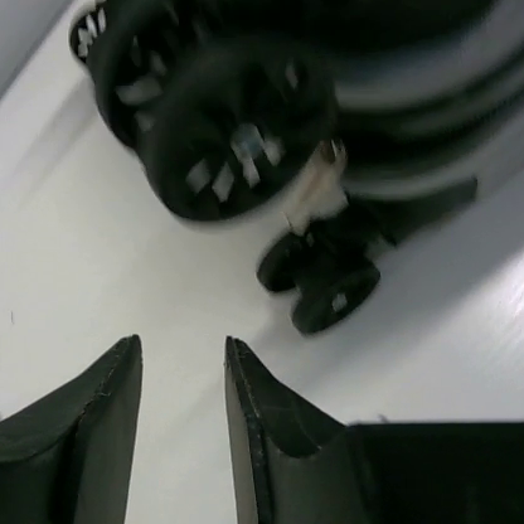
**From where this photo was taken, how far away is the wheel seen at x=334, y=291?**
approximately 0.250 m

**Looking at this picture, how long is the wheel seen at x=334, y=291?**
approximately 0.051 m

